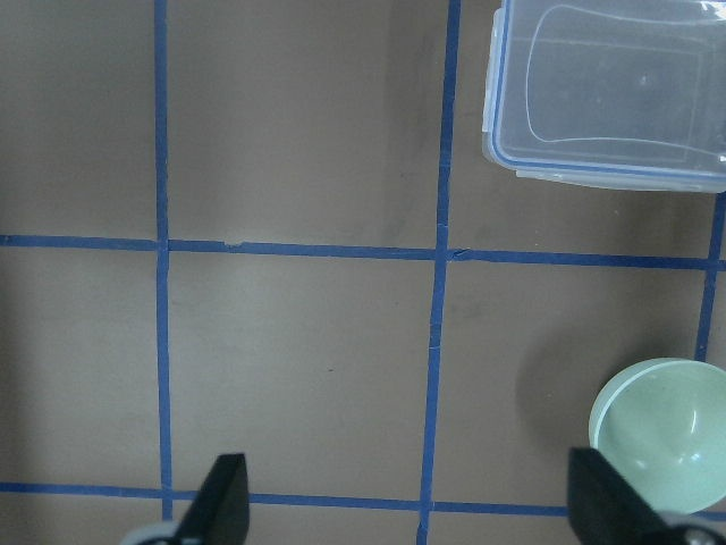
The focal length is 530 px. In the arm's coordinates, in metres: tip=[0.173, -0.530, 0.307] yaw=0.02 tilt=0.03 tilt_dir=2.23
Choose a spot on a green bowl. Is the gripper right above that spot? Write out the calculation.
Green bowl: pixel (659, 414)
Going straight down, the gripper lands at: (386, 307)
Offset right in the image ≈ 0.247 m
Offset up in the image ≈ -0.104 m
Image right, in the arm's axes = (cos(yaw), sin(yaw)) = (cos(0.02), sin(0.02)) = (1.000, 0.020)
Image up, in the arm's axes = (-sin(yaw), cos(yaw)) = (-0.020, 1.000)
Move = offset right * image right + offset up * image up = 0.247 * (1.000, 0.020) + (-0.104) * (-0.020, 1.000) = (0.249, -0.099) m
Goal = tip + move = (0.173, -0.530) + (0.249, -0.099) = (0.422, -0.629) m
Length of the move = sqrt(0.249^2 + (-0.099)^2) = 0.268 m
Lined up (within 0.02 m)? 0.268 >= 0.02, so no
